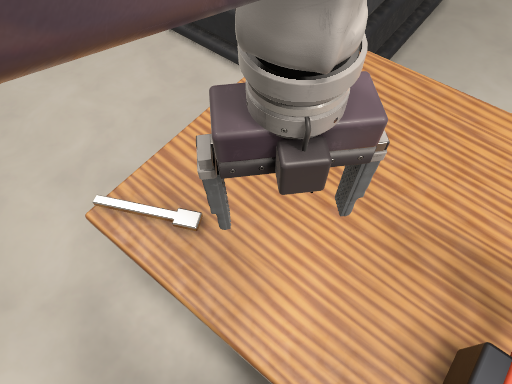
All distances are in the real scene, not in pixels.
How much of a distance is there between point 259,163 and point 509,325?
702mm

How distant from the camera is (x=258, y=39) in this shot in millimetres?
163

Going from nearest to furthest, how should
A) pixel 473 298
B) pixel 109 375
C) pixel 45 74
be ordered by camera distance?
pixel 473 298
pixel 109 375
pixel 45 74

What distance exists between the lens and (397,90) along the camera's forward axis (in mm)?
1002

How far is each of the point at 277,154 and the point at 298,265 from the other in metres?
0.554

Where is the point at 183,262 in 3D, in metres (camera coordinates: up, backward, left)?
(-0.151, -0.749, 0.155)

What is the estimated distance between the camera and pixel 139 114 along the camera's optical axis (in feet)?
6.678

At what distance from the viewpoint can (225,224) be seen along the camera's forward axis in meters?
0.340

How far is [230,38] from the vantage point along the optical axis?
7.087ft

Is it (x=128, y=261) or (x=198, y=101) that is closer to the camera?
(x=128, y=261)

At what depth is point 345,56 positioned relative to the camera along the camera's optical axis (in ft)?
0.554

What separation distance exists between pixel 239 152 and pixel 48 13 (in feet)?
0.667

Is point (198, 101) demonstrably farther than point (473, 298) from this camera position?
Yes

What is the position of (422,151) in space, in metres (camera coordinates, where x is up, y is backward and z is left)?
(0.103, -0.888, -0.422)

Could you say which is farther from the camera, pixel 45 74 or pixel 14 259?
pixel 45 74

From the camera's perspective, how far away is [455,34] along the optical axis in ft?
7.717

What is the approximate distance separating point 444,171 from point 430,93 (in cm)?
26.9

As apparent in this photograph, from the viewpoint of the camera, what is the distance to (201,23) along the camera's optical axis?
7.343 feet

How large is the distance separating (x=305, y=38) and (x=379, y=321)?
0.652 metres

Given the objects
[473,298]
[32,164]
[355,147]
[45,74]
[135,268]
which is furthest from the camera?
[45,74]

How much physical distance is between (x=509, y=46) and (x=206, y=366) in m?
2.618

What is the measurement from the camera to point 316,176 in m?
0.224

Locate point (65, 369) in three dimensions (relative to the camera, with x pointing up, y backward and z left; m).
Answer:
(-0.685, -1.352, 0.735)
